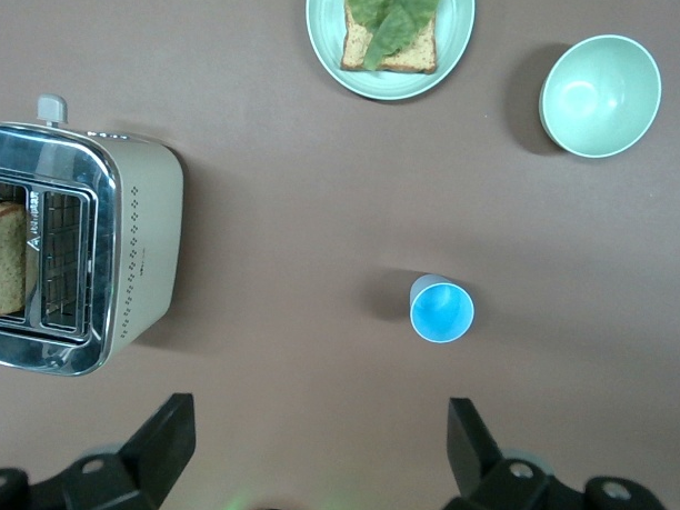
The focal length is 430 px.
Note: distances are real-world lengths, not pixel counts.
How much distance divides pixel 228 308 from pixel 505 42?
0.508 metres

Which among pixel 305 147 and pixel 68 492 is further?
pixel 305 147

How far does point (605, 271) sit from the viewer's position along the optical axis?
1.925 ft

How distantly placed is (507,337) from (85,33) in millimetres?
693

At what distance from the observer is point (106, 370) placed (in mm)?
647

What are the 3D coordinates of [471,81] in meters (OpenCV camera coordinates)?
(0.168, -0.220, 0.543)

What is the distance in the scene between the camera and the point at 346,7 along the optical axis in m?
0.512

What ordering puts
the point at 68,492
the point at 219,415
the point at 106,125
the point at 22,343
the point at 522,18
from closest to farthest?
1. the point at 68,492
2. the point at 22,343
3. the point at 522,18
4. the point at 106,125
5. the point at 219,415

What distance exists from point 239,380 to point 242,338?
0.068 metres

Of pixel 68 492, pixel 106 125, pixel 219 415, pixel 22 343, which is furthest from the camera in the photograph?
pixel 219 415

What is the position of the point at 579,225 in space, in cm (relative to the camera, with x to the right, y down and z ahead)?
(32.6, -4.1, 57.5)

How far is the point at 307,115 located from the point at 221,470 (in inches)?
21.81

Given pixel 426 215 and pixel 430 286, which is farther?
pixel 426 215

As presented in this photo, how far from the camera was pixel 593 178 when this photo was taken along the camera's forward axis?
562mm

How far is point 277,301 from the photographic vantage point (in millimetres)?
614

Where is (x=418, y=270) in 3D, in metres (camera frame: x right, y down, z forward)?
(0.109, 0.022, 0.597)

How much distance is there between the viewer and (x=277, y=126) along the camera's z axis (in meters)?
0.564

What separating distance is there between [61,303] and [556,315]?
2.021 feet

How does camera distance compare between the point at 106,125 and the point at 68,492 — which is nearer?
the point at 68,492

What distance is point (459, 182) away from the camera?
1.870ft

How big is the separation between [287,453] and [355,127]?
0.497m

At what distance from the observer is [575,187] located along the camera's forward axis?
1.853 feet

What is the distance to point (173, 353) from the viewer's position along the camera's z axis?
2.092 feet
